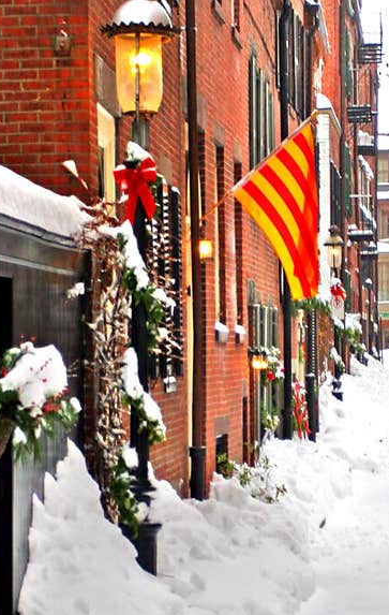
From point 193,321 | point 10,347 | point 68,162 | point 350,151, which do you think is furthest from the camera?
point 350,151

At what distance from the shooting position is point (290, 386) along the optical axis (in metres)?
26.9

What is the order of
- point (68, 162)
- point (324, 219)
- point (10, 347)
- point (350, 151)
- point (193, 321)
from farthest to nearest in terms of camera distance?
point (350, 151)
point (324, 219)
point (193, 321)
point (68, 162)
point (10, 347)

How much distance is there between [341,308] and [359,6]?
18.7m

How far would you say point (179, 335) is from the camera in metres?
15.7

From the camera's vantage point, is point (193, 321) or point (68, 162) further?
point (193, 321)

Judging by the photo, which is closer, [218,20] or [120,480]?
[120,480]

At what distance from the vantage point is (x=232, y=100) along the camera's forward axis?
21.1 m

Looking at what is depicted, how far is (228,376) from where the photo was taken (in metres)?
20.3

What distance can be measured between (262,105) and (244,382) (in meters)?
5.46

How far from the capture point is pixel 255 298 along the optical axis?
24.2 meters

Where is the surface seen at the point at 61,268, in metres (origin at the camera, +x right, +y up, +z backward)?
(-0.88, 0.25, -10.30)

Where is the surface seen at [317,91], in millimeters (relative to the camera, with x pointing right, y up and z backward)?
(3548, 6166, -45055)

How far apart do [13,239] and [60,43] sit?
240cm

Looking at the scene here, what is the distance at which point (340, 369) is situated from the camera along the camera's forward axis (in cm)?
4482

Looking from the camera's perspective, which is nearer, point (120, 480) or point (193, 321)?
point (120, 480)

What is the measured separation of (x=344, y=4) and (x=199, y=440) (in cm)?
4010

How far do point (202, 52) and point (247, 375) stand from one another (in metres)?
6.02

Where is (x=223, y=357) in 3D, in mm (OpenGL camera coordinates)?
(370, -644, -19707)

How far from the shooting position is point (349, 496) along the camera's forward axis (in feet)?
79.2

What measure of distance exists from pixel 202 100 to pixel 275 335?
10760 mm

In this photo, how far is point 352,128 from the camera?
59661 millimetres

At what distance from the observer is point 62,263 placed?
1033 centimetres
